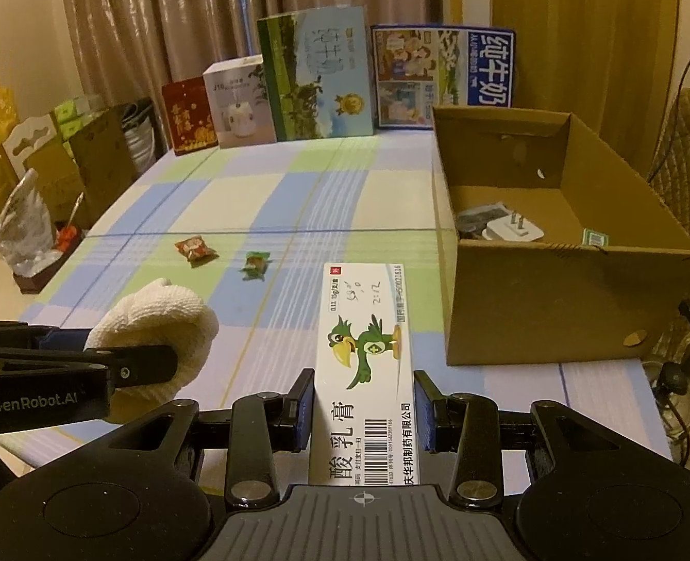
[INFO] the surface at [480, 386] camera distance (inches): 12
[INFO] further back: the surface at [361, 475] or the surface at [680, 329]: surface at [680, 329]
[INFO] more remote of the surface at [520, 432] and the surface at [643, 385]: surface at [643, 385]
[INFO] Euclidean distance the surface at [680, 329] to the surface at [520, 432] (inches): 33
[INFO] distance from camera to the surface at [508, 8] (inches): 24
